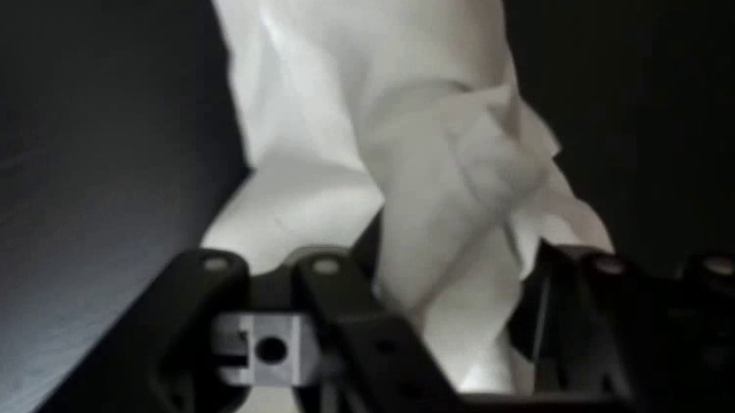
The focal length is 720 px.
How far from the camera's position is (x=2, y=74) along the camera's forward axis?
29.6cm

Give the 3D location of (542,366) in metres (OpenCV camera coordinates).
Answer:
(0.026, 0.024, 0.112)

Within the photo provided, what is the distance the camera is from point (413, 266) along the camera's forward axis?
0.132 metres

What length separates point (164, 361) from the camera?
9.9 centimetres

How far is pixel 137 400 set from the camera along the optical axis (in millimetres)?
92

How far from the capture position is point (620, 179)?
0.359 meters

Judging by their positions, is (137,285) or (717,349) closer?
(717,349)

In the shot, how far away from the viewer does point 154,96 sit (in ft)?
1.016

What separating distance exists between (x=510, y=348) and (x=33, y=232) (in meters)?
0.246

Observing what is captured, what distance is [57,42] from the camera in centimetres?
29.8

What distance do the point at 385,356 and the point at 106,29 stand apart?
25.3 cm

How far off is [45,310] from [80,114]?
0.090 m

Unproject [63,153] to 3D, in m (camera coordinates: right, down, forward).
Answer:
(-0.134, -0.023, 0.307)

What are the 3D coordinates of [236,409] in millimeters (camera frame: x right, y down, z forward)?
(-19, 29, 102)

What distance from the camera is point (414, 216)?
0.482ft

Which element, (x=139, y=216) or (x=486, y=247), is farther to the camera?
(x=139, y=216)

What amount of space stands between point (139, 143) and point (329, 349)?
0.758 ft

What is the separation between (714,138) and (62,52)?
30.7 cm

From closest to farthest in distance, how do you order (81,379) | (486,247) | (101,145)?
(81,379)
(486,247)
(101,145)

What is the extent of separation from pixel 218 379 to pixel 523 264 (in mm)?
67

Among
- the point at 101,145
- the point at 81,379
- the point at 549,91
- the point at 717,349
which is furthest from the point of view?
the point at 549,91

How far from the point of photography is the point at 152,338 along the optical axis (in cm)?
10.3

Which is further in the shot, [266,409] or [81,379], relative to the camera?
[266,409]
